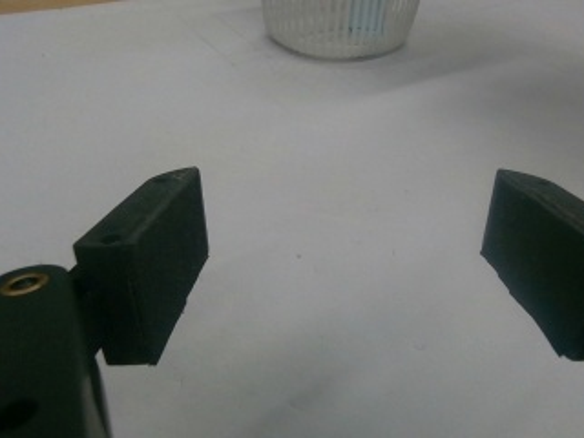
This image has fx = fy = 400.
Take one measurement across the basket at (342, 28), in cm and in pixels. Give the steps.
Physical size: about 11.5 cm
Edges: (267, 30), (409, 30)
Size in pixels = 409 - 267 = 142 px
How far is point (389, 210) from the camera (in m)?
0.197
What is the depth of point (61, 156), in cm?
20.1
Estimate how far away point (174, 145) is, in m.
0.216
